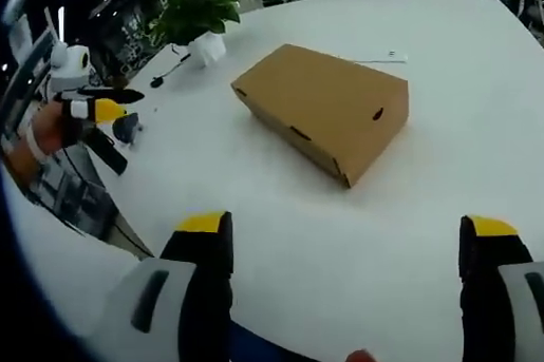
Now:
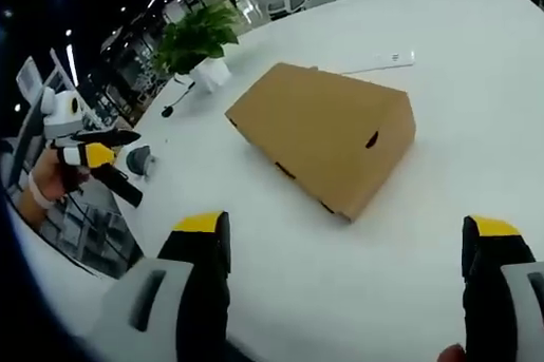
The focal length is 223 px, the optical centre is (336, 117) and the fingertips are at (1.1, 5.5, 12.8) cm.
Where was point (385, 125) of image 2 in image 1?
[388, 104]
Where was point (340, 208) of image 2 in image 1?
[345, 169]
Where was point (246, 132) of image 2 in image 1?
[256, 100]
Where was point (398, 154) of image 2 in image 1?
[393, 133]
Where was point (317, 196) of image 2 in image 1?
[324, 158]
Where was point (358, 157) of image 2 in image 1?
[365, 127]
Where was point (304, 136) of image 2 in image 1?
[315, 107]
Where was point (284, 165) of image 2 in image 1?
[298, 128]
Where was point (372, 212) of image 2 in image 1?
[368, 180]
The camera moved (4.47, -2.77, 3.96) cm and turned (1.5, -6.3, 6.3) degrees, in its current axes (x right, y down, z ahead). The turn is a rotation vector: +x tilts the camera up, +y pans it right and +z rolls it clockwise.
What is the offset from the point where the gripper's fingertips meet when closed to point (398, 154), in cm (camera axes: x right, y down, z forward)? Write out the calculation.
Match in image 1: (393, 133)
Lens distortion: small
Without the rotation = (393, 133) rotated by (-1.5, 6.3, -6.3) degrees = (422, 132)
Shift in x = 422 - 398 = 24 px
Pixels from centre = 422 - 336 = 86 px
Depth = (focal length * move right - pixels from centre * move ahead) / shift = (223 * 4.47 - 86 * 3.96) / 24 = (996.81 - 340.56) / 24 = 656.25 / 24 = 27.3 cm
Right of the camera: about 8.0 cm
Down from the camera: about 4.8 cm
Offset = (right, down, depth) - fingertips = (8.0, 4.8, 27.3) - (1.1, 5.5, 12.8) = (6.9, -0.7, 14.5) cm
Would the fingertips close on that exact spot? no
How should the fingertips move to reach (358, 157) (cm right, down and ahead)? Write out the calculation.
Match in image 1: (365, 127)
Lens distortion: small
Without the rotation = (365, 127) rotated by (-1.5, 6.3, -6.3) degrees = (392, 128)
Shift in x = 392 - 358 = 34 px
Pixels from centre = 392 - 336 = 56 px
Depth = (focal length * move right - pixels from centre * move ahead) / shift = (223 * 4.47 - 56 * 3.96) / 34 = (996.81 - 221.76) / 34 = 775.05 / 34 = 22.8 cm
Right of the camera = (x - centre x) * depth / focal length = (358 - 336) * 22.8 / 223 = 2.2 cm
Down from the camera = (y - centre y) * depth / focal length = (157 - 117) * 22.8 / 223 = 4.1 cm
Offset = (right, down, depth) - fingertips = (2.2, 4.1, 22.8) - (1.1, 5.5, 12.8) = (1.1, -1.4, 10.0) cm
Would the fingertips close on that exact spot? no
